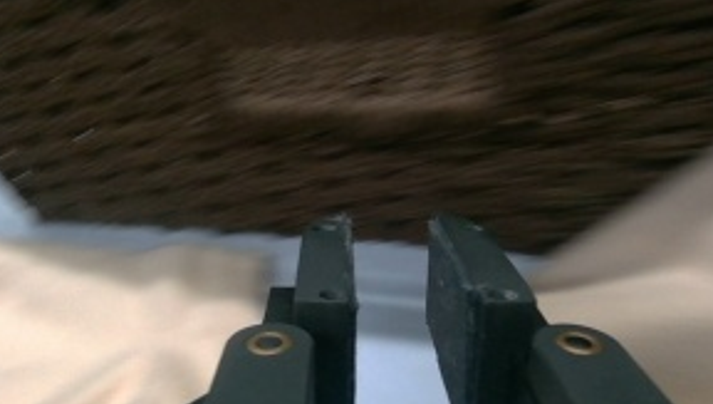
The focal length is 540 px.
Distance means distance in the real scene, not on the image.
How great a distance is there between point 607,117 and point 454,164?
4.6cm

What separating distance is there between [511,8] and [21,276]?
0.672ft

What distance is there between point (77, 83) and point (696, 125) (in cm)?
18.9

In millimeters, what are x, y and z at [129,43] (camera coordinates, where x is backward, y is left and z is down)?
(-162, 68, -47)

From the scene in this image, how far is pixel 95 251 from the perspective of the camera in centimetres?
23.2

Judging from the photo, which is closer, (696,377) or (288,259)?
(696,377)

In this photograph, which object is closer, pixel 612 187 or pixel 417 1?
pixel 417 1

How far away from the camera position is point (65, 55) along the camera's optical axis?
176 millimetres

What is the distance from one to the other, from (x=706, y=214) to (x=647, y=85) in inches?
1.81

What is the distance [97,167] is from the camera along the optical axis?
0.721 feet

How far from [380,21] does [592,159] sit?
0.231ft

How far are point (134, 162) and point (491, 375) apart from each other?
17.9cm

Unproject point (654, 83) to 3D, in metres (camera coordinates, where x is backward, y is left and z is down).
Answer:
(-0.130, -0.071, -0.028)

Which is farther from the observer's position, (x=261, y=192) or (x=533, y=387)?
(x=261, y=192)

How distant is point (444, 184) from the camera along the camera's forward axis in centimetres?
17.6

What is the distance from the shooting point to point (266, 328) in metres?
0.074

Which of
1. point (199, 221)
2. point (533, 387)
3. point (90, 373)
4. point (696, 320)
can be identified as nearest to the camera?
point (533, 387)

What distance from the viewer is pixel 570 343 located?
2.77 inches

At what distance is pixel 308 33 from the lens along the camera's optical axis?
141mm

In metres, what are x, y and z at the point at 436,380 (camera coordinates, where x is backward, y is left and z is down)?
(-0.158, -0.024, 0.053)

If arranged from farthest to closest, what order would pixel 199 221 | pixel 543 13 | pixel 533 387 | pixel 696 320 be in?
pixel 199 221 > pixel 696 320 > pixel 543 13 > pixel 533 387

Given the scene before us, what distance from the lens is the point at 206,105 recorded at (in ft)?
0.566

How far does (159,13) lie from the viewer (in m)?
0.150
